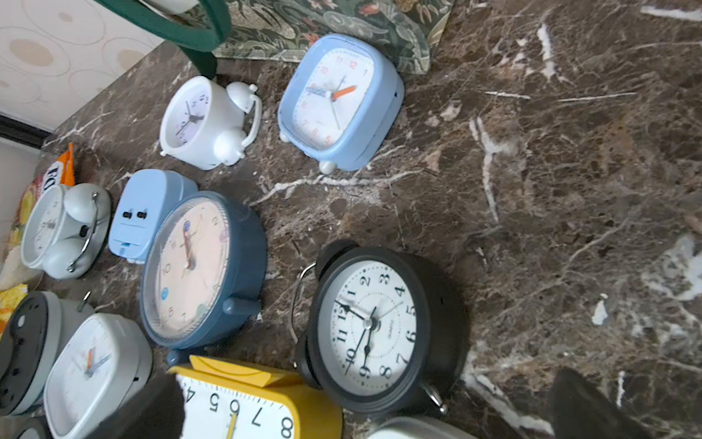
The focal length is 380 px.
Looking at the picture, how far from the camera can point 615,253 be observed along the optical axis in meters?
0.196

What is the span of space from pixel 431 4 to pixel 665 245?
0.212 m

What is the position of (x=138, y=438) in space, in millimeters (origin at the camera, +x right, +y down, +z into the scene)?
(-43, 41, 85)

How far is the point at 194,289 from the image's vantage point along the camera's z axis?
33.7 centimetres

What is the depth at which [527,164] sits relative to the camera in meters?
0.229

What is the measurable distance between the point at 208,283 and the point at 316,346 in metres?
0.138

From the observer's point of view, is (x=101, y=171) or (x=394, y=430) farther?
(x=101, y=171)

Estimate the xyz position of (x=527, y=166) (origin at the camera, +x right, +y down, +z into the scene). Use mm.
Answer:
(109, -31, 230)

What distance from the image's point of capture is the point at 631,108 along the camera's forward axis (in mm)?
203

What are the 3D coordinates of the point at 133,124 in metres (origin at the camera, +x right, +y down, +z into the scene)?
(-0.320, -0.133, 0.564)

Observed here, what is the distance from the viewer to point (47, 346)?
1.396ft

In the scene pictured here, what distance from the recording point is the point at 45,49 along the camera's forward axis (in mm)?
630

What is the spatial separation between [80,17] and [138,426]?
70.5 cm

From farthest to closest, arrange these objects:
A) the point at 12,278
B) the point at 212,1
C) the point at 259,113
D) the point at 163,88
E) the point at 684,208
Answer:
1. the point at 12,278
2. the point at 163,88
3. the point at 259,113
4. the point at 212,1
5. the point at 684,208

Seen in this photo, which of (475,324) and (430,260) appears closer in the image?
(475,324)

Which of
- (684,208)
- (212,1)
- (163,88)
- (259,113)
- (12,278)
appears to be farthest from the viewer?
(12,278)

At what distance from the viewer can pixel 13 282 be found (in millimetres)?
580

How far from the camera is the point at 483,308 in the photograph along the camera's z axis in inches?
8.93

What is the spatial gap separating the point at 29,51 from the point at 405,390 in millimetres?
783

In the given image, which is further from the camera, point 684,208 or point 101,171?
point 101,171

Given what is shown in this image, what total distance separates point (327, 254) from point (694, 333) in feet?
0.624

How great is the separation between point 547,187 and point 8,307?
2.265ft

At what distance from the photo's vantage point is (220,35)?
0.270m
